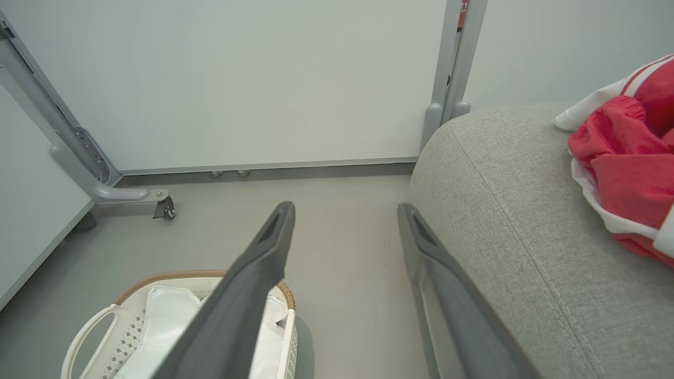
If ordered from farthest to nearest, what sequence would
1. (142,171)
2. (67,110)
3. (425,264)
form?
1. (142,171)
2. (67,110)
3. (425,264)

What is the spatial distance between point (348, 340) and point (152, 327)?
0.342 metres

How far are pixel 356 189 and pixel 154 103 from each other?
585mm

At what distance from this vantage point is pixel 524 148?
29.0cm

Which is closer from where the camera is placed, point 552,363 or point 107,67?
point 552,363

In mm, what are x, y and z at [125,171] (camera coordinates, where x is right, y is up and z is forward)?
(-665, 52, 800)

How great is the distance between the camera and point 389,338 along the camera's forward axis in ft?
1.531

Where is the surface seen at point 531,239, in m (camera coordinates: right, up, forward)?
(0.169, -0.044, 0.221)

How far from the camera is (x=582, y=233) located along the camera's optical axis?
0.203 metres

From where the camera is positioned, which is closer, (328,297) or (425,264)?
(425,264)

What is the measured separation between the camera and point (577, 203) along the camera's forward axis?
22.1cm

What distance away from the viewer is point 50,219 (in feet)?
1.923

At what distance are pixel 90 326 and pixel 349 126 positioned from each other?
2.064 ft

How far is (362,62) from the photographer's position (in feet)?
1.915

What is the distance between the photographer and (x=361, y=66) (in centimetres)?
59.0

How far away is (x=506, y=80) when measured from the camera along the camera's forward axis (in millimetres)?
604

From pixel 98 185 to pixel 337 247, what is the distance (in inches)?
26.28

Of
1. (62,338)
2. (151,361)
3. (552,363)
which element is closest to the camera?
(552,363)

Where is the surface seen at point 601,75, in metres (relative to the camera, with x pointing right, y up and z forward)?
(0.634, 0.270, 0.587)

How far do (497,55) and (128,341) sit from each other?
2.971ft

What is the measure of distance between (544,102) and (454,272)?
43.3 centimetres

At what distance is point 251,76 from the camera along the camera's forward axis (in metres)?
0.607

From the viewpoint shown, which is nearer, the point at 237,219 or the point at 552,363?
the point at 552,363
